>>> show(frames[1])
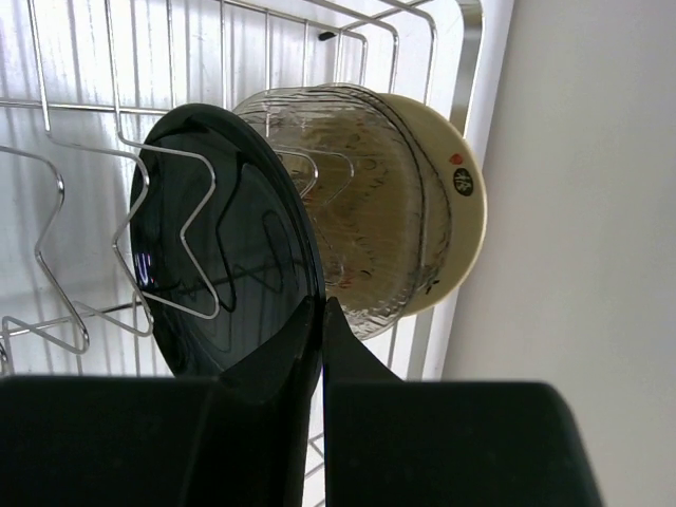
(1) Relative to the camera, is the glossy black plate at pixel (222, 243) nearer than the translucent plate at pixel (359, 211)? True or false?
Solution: true
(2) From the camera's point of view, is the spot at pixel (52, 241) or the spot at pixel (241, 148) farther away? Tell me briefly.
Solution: The spot at pixel (52, 241) is further.
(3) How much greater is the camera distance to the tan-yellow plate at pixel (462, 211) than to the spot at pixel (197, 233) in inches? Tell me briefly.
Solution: 2.9 in.
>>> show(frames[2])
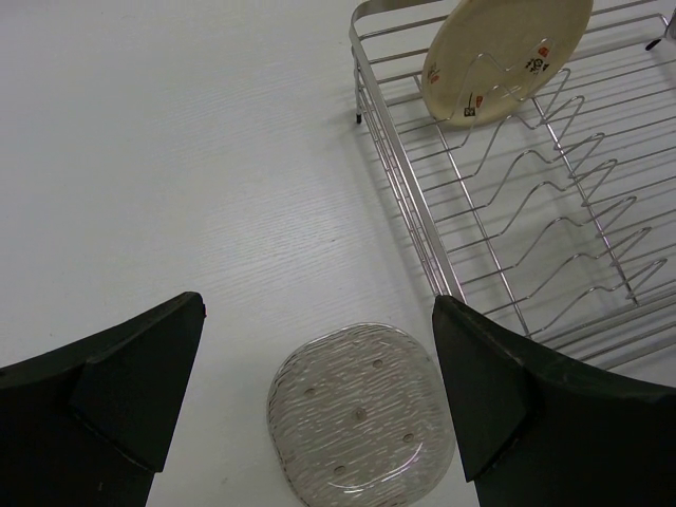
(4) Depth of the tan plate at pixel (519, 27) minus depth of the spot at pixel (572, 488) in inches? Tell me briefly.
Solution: The tan plate at pixel (519, 27) is 10.8 in farther back.
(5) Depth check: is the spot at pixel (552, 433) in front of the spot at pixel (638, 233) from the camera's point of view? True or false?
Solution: true
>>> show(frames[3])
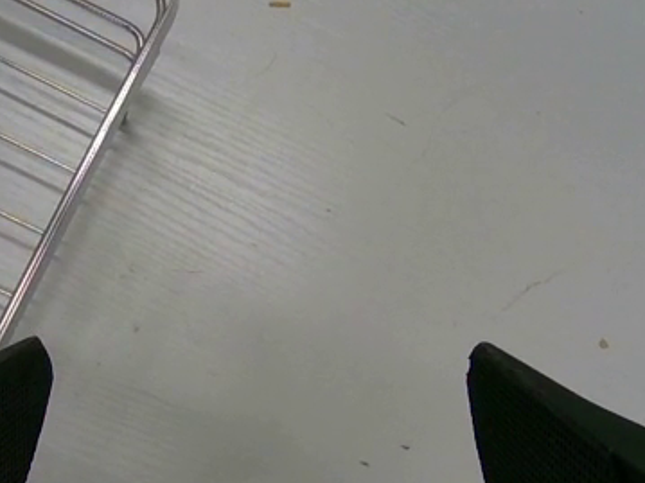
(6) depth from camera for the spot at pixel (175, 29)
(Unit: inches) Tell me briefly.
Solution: Maybe 13.7 in.
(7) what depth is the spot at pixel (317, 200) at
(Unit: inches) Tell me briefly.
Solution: Roughly 13.9 in.
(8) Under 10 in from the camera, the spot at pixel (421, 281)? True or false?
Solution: false
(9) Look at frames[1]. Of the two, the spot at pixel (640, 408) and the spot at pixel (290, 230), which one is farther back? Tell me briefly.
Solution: The spot at pixel (640, 408) is more distant.
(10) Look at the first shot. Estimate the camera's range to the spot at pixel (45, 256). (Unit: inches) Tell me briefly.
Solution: Estimated at 8.8 in.
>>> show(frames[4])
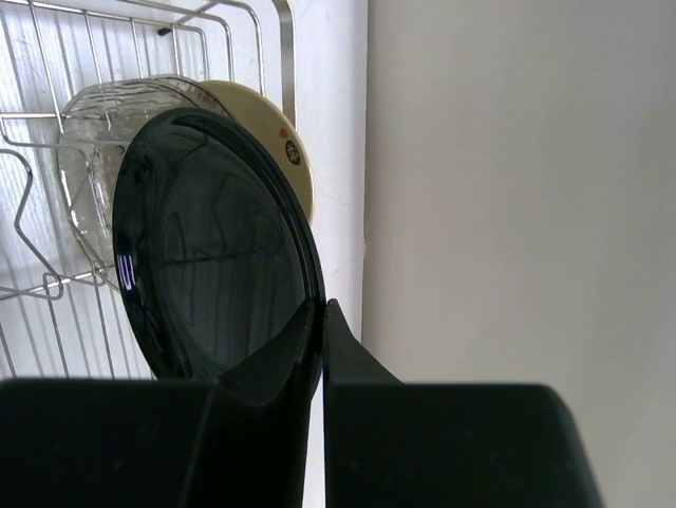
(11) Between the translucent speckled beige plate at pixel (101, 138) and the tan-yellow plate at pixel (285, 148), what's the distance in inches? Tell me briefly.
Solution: Just about 5.6 in.
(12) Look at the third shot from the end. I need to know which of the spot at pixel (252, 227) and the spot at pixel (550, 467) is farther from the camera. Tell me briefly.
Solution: Farther: the spot at pixel (252, 227)
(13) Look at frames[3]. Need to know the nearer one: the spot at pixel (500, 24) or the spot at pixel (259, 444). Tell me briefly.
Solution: Going with the spot at pixel (259, 444).
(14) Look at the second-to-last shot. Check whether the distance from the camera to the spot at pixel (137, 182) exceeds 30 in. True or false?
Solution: false
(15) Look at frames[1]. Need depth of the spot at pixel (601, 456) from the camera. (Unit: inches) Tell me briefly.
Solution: About 19.9 in from the camera.
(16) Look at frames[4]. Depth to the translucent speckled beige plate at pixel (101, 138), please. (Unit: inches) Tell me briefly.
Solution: It's 12.1 in away.
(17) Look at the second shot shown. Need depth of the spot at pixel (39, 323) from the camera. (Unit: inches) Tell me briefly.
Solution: I'd estimate 13.5 in.
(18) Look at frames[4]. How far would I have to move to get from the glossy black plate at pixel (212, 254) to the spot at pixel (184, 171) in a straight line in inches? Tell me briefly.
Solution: Best guess: 1.4 in.
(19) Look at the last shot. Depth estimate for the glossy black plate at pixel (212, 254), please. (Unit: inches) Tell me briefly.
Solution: Looks like 6.9 in.
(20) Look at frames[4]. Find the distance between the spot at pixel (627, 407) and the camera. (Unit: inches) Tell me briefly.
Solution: About 18.7 in from the camera.
